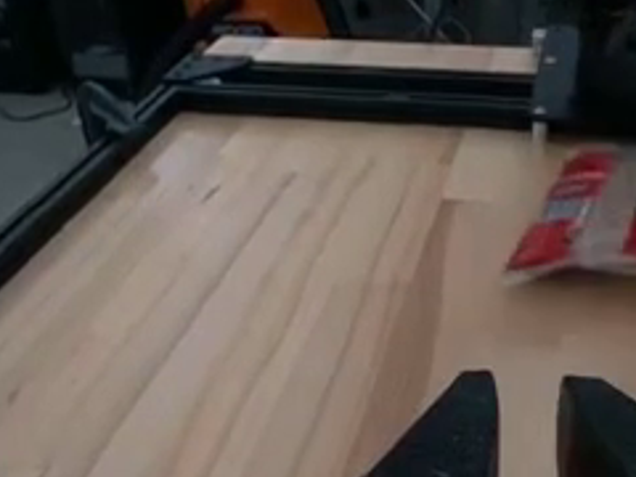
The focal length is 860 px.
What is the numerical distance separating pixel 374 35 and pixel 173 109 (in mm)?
2596

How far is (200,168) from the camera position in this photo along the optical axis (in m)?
0.652

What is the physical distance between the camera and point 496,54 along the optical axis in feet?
2.584

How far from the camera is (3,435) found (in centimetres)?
43.0

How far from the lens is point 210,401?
436 millimetres

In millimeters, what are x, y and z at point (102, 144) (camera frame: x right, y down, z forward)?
(-156, -69, 670)

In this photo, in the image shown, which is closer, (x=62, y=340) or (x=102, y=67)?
(x=62, y=340)

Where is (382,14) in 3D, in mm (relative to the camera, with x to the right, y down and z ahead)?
(263, -873, 3384)

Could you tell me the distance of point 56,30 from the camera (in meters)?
2.837

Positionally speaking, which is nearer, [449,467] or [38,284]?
[449,467]

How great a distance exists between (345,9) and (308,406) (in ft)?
10.122

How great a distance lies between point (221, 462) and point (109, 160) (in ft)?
1.041

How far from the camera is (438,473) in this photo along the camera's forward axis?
7.5 cm

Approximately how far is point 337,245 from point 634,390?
212 millimetres

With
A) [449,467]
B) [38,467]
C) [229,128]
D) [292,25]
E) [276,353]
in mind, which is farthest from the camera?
[292,25]

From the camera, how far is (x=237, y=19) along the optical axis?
274.1 cm

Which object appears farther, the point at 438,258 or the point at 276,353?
the point at 438,258

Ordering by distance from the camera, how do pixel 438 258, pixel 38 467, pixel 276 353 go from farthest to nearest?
pixel 438 258
pixel 276 353
pixel 38 467

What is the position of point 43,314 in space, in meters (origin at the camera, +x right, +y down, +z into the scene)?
(-0.152, 0.043, 0.515)

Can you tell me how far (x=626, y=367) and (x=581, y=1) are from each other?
303mm

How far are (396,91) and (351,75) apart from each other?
0.050 metres

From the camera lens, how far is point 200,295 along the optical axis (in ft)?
1.693

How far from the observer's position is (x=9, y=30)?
9.349ft
